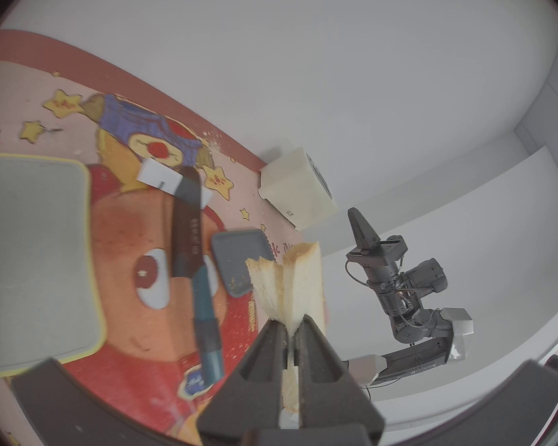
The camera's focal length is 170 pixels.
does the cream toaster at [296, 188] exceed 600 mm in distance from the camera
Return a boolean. False
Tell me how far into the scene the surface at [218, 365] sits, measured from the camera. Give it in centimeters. About 13.4 cm
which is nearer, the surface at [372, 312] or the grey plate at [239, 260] The grey plate at [239, 260]
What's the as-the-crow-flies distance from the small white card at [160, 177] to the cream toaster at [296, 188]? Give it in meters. About 0.334 m
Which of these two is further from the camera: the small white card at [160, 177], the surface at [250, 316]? The surface at [250, 316]
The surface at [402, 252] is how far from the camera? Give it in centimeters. About 26.2 cm
